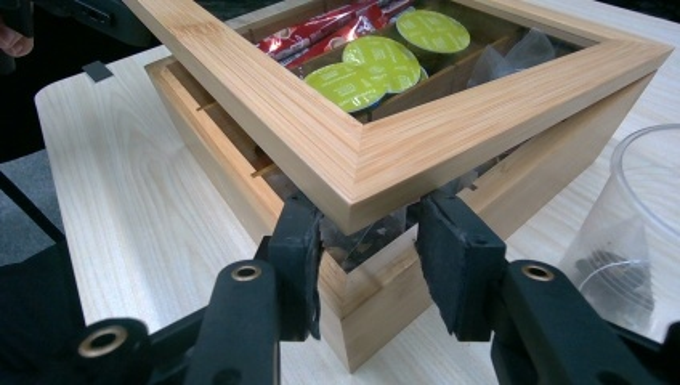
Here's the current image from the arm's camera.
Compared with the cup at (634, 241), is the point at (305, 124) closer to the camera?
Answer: yes
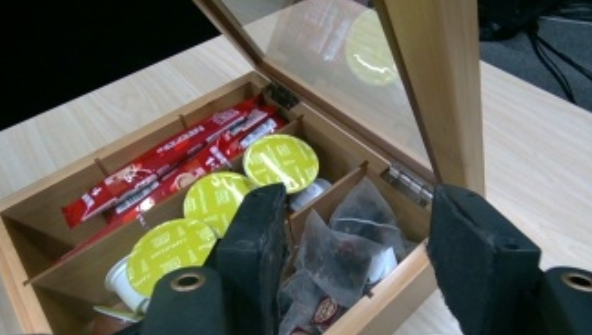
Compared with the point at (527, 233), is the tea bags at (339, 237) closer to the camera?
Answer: yes
